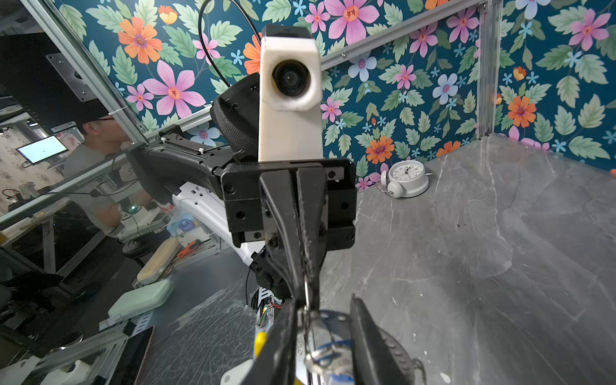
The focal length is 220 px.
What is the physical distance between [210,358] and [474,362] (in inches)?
19.11

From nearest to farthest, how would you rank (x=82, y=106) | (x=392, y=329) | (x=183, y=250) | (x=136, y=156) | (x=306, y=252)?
1. (x=306, y=252)
2. (x=136, y=156)
3. (x=392, y=329)
4. (x=82, y=106)
5. (x=183, y=250)

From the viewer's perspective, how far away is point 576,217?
0.426m

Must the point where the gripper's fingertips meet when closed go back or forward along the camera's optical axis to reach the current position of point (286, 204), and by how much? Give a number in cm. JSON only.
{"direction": "forward", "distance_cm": 3.1}

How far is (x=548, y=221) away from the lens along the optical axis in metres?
0.439

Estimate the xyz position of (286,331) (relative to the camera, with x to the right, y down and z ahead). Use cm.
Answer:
(-1.1, 4.2, 6.6)

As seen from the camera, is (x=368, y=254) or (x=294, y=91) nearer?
(x=294, y=91)

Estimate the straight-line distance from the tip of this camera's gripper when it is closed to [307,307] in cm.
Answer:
0.7

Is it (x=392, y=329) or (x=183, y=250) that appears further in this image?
(x=183, y=250)

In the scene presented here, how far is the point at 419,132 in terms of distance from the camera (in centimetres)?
76.4

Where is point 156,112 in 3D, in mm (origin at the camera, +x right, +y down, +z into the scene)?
(-458, -187, 590)

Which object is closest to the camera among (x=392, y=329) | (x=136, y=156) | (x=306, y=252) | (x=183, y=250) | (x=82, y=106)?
(x=306, y=252)

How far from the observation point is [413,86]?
689mm

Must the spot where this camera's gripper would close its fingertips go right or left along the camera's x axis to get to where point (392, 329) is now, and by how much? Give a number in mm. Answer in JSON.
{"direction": "right", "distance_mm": 125}

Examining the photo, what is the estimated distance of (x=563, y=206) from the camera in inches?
17.78

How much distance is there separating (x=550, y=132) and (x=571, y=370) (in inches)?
21.99

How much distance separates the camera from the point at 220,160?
302 mm

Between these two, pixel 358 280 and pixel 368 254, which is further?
pixel 368 254

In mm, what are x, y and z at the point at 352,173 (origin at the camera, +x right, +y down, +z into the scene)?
(24, -9, 177)

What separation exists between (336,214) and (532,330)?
377 mm

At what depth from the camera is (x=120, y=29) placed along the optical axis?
1.653 ft

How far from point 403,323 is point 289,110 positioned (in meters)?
0.404

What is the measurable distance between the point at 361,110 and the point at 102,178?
32.36 inches

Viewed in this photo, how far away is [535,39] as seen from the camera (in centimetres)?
54.4

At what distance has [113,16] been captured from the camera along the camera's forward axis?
0.492 meters

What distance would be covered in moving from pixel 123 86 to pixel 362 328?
765 mm

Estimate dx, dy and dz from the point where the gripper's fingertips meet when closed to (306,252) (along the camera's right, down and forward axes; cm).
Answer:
(-0.7, -1.9, 1.2)
